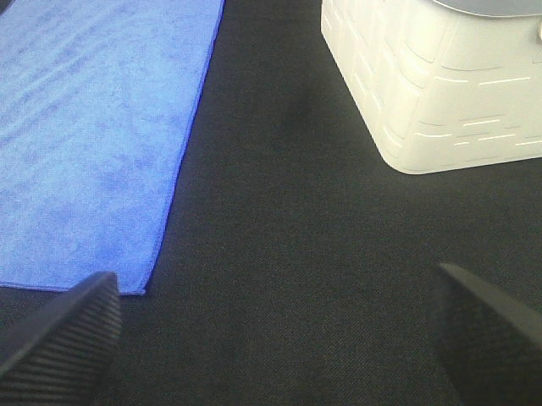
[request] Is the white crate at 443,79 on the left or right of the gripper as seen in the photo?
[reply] right
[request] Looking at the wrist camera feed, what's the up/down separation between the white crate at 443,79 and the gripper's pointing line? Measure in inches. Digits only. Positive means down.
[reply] -1.3
